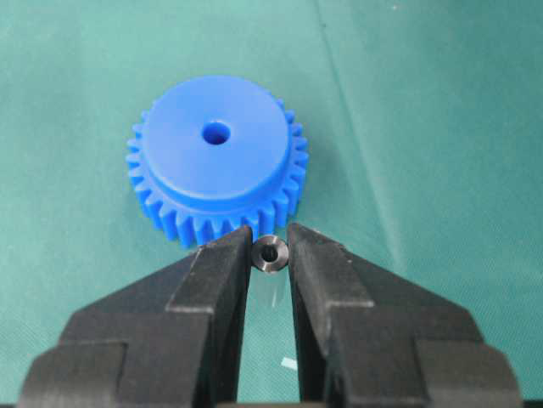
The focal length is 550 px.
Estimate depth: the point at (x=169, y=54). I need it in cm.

29.0 centimeters.

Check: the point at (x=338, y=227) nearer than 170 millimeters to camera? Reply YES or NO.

NO.

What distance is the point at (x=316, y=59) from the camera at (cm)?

29.0 centimeters.

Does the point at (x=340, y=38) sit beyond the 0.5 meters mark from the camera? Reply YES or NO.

NO.

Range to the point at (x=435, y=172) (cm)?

25.5 centimeters.

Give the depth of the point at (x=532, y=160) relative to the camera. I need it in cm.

25.8 centimeters.

